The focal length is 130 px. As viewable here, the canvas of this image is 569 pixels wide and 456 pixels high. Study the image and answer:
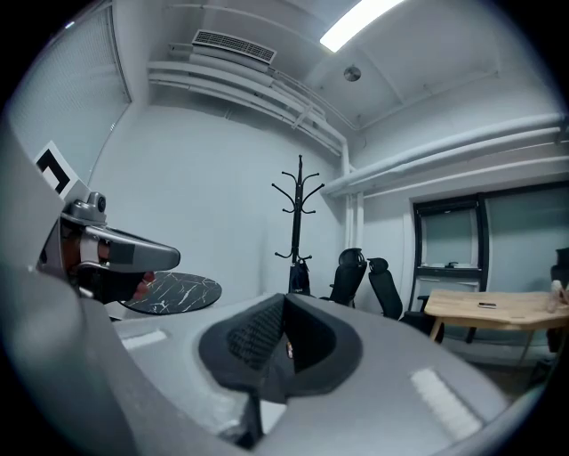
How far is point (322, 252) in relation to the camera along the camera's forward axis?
2028mm

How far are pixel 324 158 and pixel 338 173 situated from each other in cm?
40.4

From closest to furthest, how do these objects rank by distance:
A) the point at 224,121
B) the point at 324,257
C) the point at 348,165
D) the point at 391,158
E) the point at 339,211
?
the point at 391,158
the point at 224,121
the point at 348,165
the point at 324,257
the point at 339,211

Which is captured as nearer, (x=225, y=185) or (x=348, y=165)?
(x=225, y=185)

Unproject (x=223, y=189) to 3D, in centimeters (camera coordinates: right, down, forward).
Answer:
(-68.8, -41.6, 138.1)

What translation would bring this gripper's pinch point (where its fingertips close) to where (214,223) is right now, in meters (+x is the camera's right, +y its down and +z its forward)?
(-0.743, -0.084, 1.213)

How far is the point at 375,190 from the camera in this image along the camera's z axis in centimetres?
179.7

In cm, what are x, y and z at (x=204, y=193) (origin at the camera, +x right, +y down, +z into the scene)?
(-86.7, -35.2, 127.7)

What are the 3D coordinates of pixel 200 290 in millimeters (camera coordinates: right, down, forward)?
(-623, 466, 831)

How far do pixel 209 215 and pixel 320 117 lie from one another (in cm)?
194.0

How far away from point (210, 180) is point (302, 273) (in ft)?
4.34

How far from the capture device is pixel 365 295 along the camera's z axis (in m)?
1.67

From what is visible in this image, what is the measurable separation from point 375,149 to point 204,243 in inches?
101.75

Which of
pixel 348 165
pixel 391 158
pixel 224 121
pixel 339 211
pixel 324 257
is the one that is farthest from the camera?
pixel 339 211

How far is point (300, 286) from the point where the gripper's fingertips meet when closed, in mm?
849

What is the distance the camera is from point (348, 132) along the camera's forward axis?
193.4cm

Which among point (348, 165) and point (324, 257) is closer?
point (348, 165)

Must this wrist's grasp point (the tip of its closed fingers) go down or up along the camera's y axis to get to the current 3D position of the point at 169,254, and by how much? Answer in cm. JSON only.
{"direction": "up", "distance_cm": 2.3}

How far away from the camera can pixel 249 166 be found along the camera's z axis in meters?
1.54

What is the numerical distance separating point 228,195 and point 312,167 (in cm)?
140.2

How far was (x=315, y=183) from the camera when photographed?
81.26 inches

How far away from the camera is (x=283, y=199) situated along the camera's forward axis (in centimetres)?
175.3

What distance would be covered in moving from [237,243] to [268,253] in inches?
15.10

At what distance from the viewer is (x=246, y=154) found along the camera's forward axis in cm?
153.1

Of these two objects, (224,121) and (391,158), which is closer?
(391,158)

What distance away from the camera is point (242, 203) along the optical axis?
1482mm

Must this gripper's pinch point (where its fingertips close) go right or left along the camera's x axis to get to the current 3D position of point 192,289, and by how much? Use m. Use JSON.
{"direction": "left", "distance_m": 0.682}
